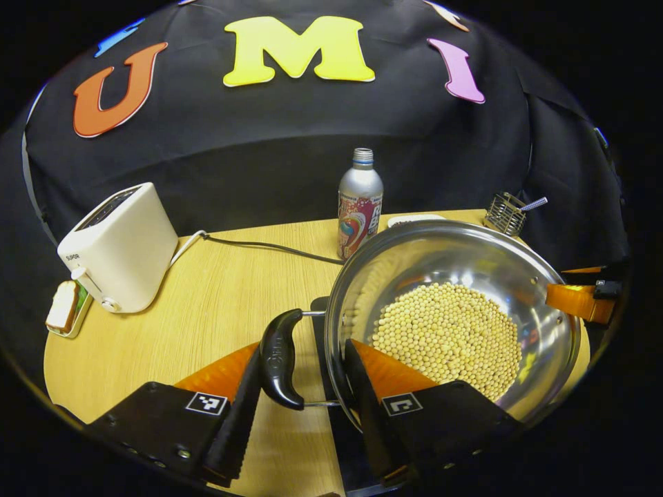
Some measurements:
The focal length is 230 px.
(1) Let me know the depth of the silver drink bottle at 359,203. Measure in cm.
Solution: 29.5 cm.
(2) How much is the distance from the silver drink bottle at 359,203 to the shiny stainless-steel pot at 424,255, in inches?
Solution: 4.9 in.
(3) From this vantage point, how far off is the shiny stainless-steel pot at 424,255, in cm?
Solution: 21.9 cm.
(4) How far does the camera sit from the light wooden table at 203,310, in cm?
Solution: 26.5 cm.
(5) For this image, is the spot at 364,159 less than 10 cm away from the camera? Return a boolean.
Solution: False
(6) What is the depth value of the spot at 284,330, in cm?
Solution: 12.4 cm.
